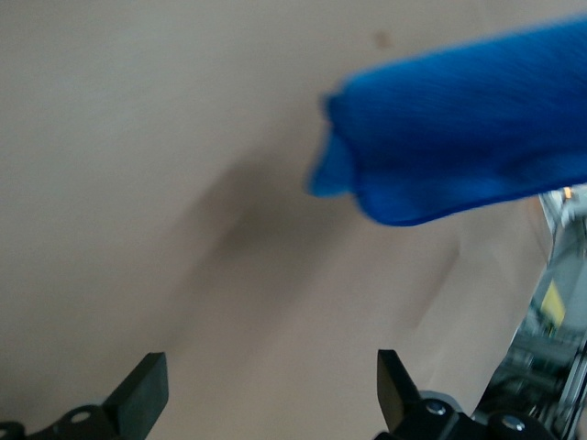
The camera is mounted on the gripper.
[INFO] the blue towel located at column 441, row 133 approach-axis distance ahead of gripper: 6.3 cm
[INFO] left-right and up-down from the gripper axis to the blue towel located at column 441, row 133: right: 9.9 cm / up: 11.3 cm
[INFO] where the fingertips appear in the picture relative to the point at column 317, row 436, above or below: above
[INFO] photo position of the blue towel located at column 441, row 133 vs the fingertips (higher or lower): higher
